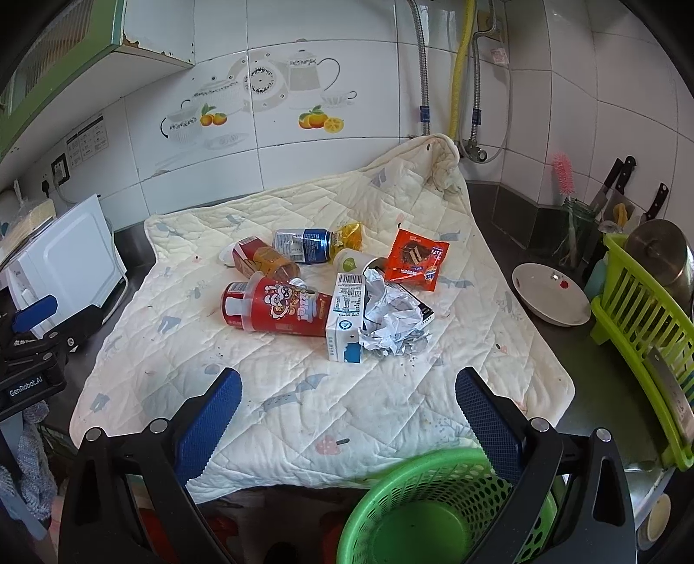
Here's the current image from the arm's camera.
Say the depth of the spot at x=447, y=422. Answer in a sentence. It's 26.5 cm away.
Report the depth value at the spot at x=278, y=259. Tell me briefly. 42.4 cm.
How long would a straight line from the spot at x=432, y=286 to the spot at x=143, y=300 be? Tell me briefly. Close to 57.9 cm.
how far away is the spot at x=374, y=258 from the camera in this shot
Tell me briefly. 39.8 cm from the camera.
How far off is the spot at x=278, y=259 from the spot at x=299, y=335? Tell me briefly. Straight line: 13.2 cm.
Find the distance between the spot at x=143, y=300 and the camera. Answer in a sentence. The depth is 45.1 cm.
